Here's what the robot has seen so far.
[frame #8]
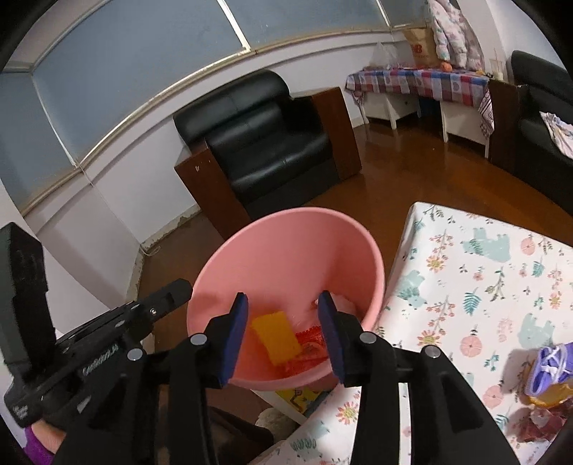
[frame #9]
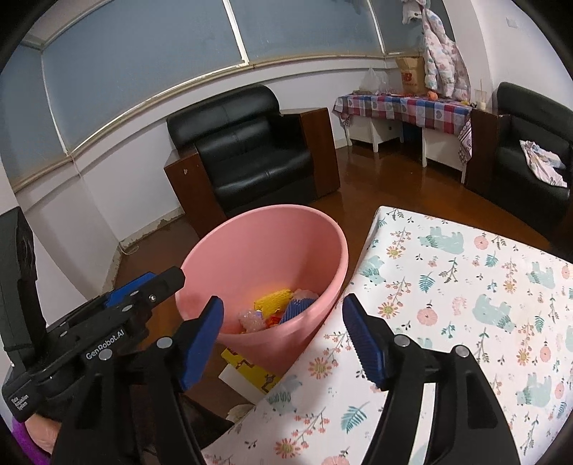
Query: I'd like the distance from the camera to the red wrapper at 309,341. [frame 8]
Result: Estimated at 32.4 cm.
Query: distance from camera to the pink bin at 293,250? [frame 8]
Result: Close to 32.9 cm.
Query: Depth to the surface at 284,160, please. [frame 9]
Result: About 110.1 cm from the camera.
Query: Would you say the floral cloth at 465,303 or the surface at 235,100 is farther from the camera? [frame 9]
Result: The more distant is the surface at 235,100.
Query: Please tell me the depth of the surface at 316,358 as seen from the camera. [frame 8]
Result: I'd say 28.9 cm.
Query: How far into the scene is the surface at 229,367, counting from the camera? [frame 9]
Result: About 43.4 cm from the camera.
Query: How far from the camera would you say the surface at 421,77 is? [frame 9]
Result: Around 108.9 cm.
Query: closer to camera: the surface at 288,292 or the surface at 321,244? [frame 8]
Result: That's the surface at 321,244.
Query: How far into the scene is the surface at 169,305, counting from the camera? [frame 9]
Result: Maybe 96.4 cm.
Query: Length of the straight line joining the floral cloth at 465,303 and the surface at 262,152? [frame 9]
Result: It's about 130.5 cm.
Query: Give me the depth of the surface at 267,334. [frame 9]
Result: It's about 18.4 cm away.
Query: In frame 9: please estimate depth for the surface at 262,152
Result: Maybe 127.3 cm.
